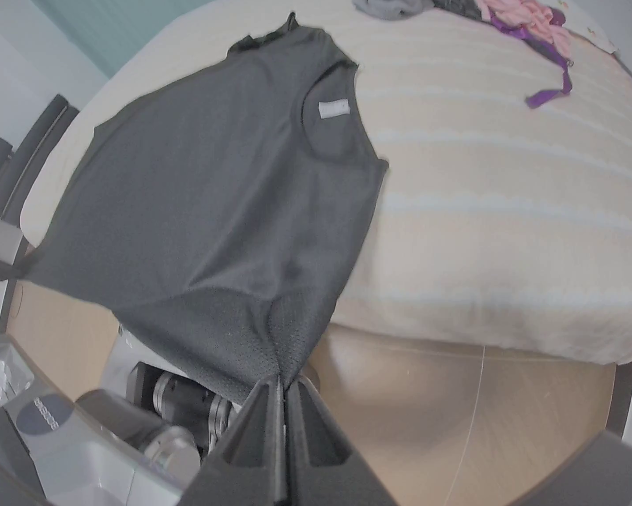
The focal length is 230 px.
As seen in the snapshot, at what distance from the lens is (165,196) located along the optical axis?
0.23m

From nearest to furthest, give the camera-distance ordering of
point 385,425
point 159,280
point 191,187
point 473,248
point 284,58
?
point 473,248 → point 159,280 → point 191,187 → point 284,58 → point 385,425

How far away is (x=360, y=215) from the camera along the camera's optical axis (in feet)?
0.57

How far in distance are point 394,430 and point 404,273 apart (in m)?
0.49

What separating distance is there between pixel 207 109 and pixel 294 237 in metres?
0.27

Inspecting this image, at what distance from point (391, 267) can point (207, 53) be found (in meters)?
0.58

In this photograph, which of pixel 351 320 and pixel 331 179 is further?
pixel 351 320

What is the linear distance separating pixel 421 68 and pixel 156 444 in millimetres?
584

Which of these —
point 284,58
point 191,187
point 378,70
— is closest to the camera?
point 191,187

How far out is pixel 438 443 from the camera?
0.42 meters

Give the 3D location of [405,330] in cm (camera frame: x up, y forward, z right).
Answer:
(-6.9, 20.0, 8.3)

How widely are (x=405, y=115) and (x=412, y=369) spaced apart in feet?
1.66

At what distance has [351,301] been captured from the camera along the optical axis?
0.19 m

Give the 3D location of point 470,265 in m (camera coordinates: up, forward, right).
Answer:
(-0.008, 0.162, 0.119)

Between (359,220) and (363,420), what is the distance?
51.2 centimetres

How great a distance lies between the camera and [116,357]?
351mm

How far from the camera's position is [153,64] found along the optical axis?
47.7 centimetres

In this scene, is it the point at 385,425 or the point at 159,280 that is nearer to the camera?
the point at 159,280

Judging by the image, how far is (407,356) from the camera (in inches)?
19.57

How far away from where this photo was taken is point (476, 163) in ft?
0.61

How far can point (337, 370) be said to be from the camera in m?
0.52

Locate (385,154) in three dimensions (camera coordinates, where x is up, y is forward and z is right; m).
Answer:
(0.090, 0.202, 0.065)

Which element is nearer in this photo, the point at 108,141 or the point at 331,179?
the point at 331,179
